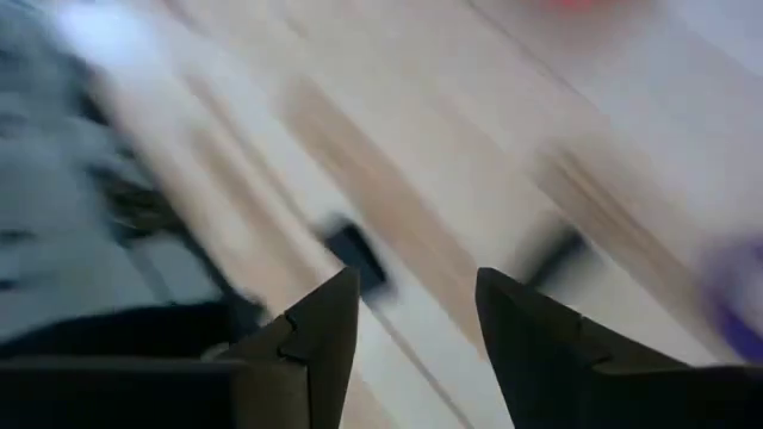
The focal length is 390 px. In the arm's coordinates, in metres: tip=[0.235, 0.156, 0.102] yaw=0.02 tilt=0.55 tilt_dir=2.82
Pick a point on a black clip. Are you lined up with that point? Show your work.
Black clip: pixel (357, 257)
Going straight down, the gripper lands at: (511, 218)
Gap right in the image ≈ -0.097 m
Gap up in the image ≈ -0.036 m
Image right, in the arm's axes = (cos(yaw), sin(yaw)) = (cos(0.02), sin(0.02)) = (1.000, 0.020)
Image up, in the arm's axes = (-sin(yaw), cos(yaw)) = (-0.020, 1.000)
Move = gap right × image right + gap up × image up = -0.097 × (1.000, 0.020) + (-0.036) × (-0.020, 1.000) = (-0.096, -0.038) m
Target = tip + move = (0.235, 0.156) + (-0.096, -0.038) = (0.139, 0.118) m
Length of the move = √((-0.096)² + (-0.038)²) = 0.103 m
Lined up (within 0.02 m)? 0.103 ≥ 0.02, so no
